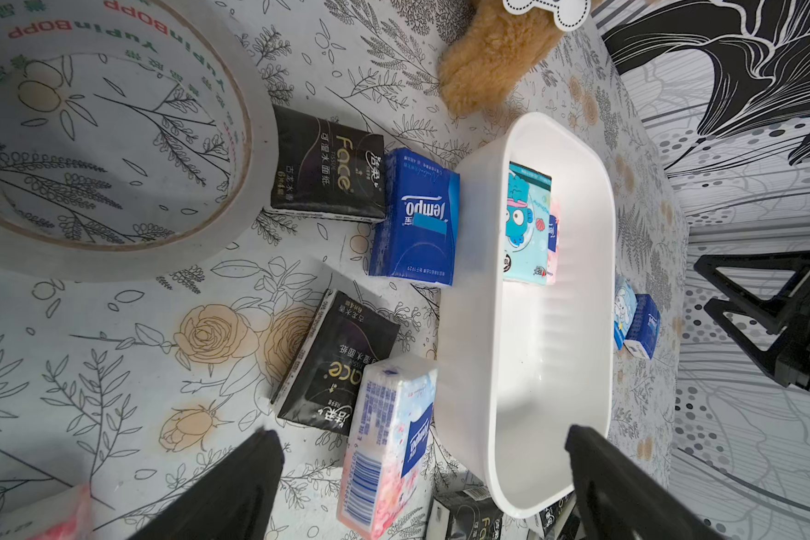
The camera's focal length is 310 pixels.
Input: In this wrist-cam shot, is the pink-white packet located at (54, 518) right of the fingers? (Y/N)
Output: N
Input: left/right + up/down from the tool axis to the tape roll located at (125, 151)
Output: Lining the jaws up with the tape roll located at (125, 151) requires a translation of 4.9 in left and 2.7 in up.
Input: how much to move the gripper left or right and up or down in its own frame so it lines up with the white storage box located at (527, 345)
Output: The in-plane displacement from the gripper axis to the white storage box located at (527, 345) amounts to 4.2 in right and 4.5 in down.
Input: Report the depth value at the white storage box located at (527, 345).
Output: The camera is separated from the white storage box located at (527, 345) by 11.9 in.
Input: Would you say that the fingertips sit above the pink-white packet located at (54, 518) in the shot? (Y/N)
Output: Y.
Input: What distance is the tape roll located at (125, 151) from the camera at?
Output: The tape roll located at (125, 151) sits 5.2 in from the camera.
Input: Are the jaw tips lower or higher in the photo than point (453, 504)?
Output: The jaw tips are higher in the photo.
